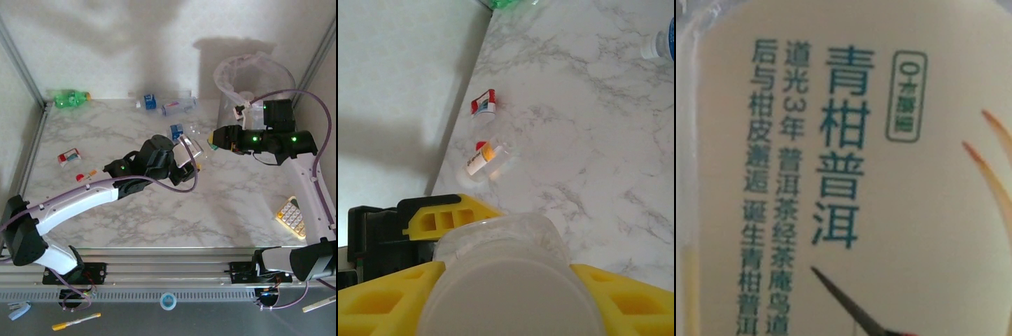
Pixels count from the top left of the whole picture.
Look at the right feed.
The picture puts the point at column 777, row 10 at a depth of 5.5 cm.
The picture puts the cream label @ column 841, row 234 at a depth of 5.9 cm.
The picture puts the point at column 931, row 195 at a depth of 6.0 cm.
The picture puts the point at column 728, row 201 at a depth of 5.8 cm.
The picture puts the point at column 850, row 289 at a depth of 6.0 cm.
The picture puts the point at column 907, row 276 at a depth of 6.1 cm.
